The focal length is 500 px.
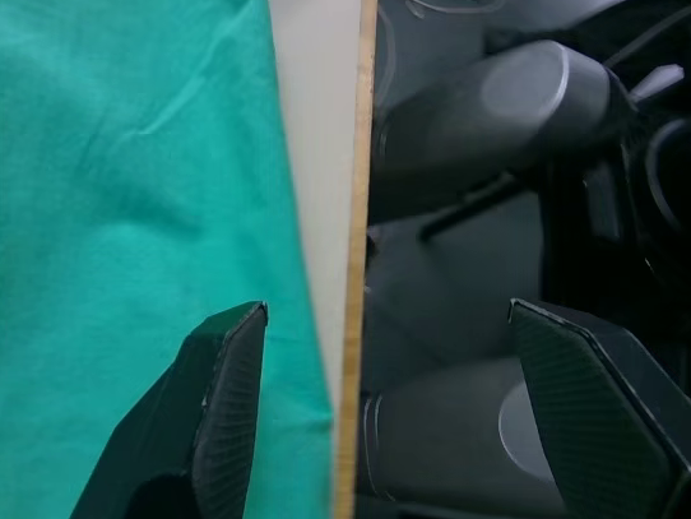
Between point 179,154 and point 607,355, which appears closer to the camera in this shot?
point 607,355

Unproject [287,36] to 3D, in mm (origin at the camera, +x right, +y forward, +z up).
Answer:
(-21, 181, 80)

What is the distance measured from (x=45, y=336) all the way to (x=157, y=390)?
64 mm

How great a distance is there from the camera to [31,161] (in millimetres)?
127

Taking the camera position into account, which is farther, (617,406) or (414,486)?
(414,486)

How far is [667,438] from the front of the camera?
0.06m

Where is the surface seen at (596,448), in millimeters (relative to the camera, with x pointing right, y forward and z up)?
(35, 71, -27)

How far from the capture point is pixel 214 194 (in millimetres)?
154

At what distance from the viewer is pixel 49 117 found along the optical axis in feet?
0.44

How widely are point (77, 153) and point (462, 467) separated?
297 mm

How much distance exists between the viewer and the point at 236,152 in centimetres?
16.1

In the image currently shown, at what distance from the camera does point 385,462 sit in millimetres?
393

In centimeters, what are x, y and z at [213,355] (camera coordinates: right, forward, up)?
(-1.9, 7.3, -1.4)

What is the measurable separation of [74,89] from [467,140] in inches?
12.29

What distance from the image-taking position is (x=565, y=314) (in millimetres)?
88

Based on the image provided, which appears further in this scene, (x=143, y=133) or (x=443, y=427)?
(x=443, y=427)

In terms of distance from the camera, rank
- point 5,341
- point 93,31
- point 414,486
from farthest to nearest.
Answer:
point 414,486
point 93,31
point 5,341

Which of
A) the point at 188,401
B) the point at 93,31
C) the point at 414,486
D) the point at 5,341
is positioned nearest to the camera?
the point at 188,401

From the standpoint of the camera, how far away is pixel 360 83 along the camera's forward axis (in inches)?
7.05

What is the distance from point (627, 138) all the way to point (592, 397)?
1.234 ft

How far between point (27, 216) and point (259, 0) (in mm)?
109

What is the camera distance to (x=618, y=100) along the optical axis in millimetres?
381

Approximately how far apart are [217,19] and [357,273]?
9.8cm
